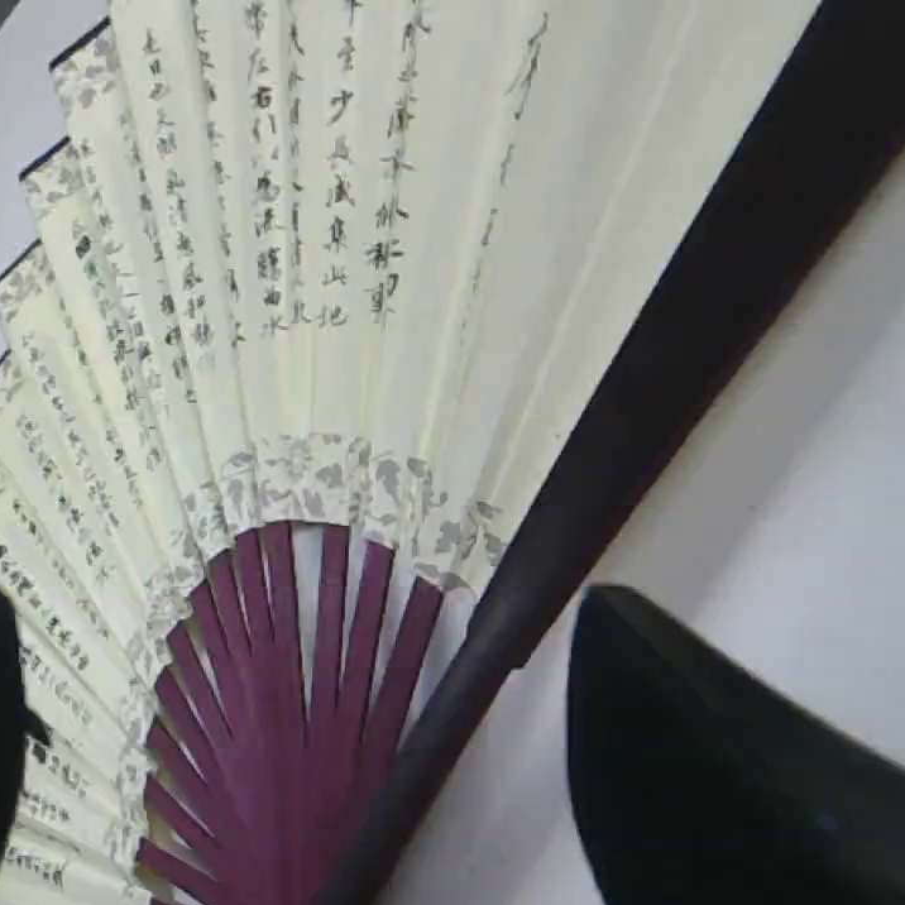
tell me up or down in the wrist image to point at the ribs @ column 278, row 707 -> Down.
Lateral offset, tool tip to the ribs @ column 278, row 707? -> 0.2 centimeters to the left.
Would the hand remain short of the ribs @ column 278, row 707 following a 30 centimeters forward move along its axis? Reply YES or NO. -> NO.
